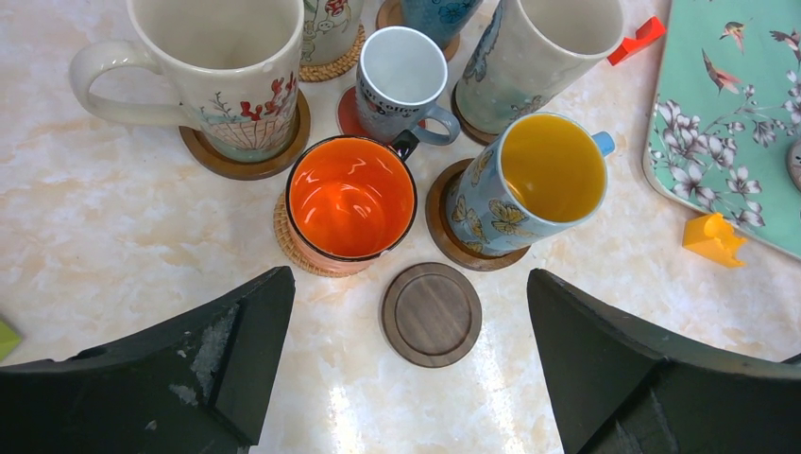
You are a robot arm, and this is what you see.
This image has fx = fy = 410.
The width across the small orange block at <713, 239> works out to 4.4 cm.
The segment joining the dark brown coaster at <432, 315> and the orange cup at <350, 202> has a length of 12.0 cm.
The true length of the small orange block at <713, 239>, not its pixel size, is 6.1 cm.
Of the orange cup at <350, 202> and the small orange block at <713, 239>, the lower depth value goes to the orange cup.
